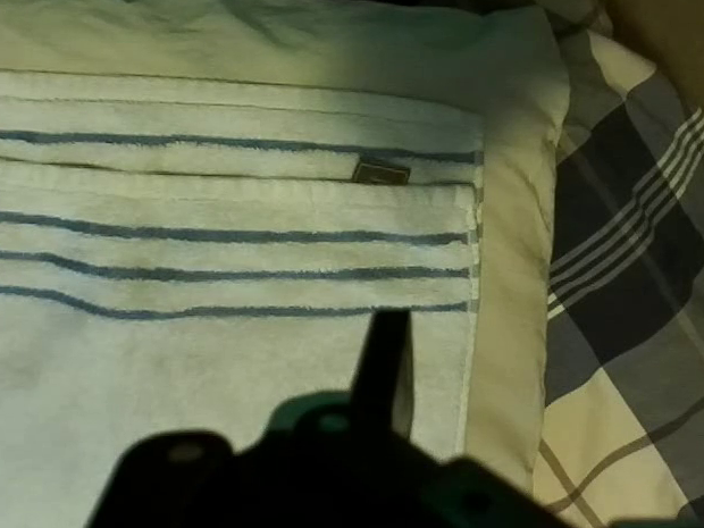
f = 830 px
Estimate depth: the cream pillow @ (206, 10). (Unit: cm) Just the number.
50.7
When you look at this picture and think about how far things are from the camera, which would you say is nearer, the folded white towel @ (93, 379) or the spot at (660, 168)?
folded white towel @ (93, 379)
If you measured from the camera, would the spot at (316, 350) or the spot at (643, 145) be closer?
spot at (316, 350)
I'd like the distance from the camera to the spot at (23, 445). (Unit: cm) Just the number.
57.6
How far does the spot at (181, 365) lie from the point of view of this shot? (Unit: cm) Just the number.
52.4
